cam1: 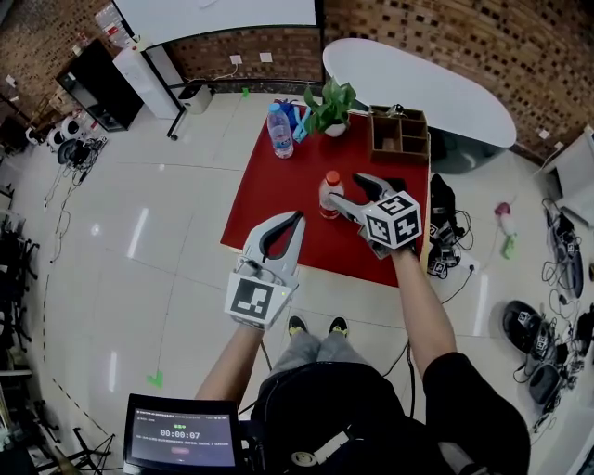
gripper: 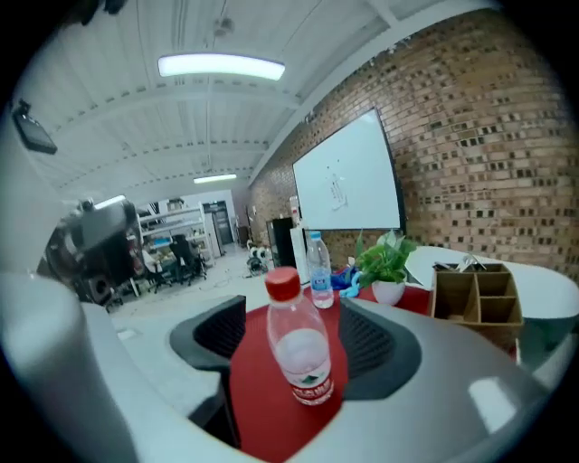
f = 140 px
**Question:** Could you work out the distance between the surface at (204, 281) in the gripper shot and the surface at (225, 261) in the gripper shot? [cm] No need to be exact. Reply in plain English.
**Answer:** That's roughly 135 centimeters.

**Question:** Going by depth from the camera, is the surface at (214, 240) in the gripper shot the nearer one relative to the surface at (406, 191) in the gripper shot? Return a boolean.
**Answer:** False

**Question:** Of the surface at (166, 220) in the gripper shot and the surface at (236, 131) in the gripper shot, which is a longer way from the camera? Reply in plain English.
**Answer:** The surface at (166, 220) in the gripper shot sits farther back.

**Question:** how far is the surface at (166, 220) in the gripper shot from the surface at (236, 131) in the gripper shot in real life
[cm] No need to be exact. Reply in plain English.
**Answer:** That's roughly 441 centimeters.

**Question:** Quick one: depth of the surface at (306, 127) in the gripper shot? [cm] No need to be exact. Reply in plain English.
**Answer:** Around 180 centimeters.

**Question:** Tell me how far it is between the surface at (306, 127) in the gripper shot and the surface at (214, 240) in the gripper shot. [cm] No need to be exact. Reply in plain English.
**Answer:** 477 centimeters or so.

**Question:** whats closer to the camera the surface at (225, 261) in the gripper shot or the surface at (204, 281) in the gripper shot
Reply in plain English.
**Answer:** That would be the surface at (204, 281) in the gripper shot.

